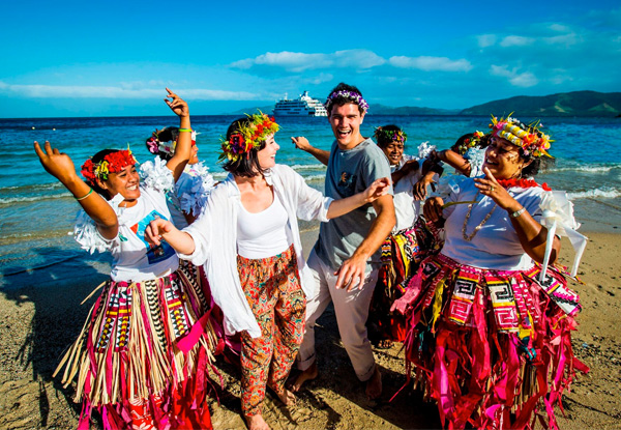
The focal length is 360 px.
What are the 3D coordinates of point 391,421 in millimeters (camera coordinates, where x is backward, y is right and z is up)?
(-2635, 602, -1526)

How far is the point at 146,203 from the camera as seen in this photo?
255 centimetres

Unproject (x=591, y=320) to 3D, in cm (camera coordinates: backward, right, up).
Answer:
(-375, 296, -111)

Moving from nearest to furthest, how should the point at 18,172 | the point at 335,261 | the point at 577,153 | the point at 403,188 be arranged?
the point at 335,261 < the point at 403,188 < the point at 18,172 < the point at 577,153

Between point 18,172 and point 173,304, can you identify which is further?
point 18,172

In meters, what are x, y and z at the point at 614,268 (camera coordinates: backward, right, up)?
(-4.91, 4.20, -0.74)

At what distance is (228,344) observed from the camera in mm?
2906

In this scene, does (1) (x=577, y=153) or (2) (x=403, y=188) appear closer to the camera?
(2) (x=403, y=188)

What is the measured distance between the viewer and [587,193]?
9.47 meters

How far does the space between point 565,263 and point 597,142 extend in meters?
23.4

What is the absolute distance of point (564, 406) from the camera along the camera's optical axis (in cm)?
269

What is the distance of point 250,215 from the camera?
2.30 metres

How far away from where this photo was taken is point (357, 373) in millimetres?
2963

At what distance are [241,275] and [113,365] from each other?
40.5 inches

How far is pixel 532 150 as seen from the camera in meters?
2.11

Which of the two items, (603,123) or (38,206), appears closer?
(38,206)

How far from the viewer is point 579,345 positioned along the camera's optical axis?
3.37 m

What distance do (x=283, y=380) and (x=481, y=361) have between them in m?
1.47

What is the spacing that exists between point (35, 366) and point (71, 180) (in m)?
2.42

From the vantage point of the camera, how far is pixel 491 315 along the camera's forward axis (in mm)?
2197

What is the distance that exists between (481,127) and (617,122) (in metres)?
23.6

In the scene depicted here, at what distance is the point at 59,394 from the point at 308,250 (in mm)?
3652

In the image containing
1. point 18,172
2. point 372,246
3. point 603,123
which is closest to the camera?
point 372,246
